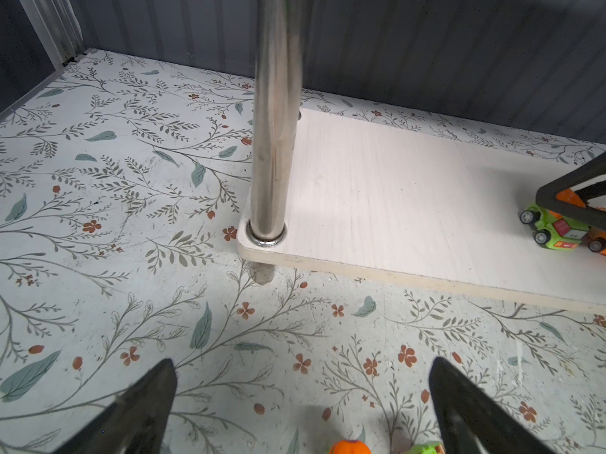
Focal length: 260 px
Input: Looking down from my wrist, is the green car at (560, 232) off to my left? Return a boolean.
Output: false
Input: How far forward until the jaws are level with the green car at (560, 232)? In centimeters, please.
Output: 13.3 centimeters
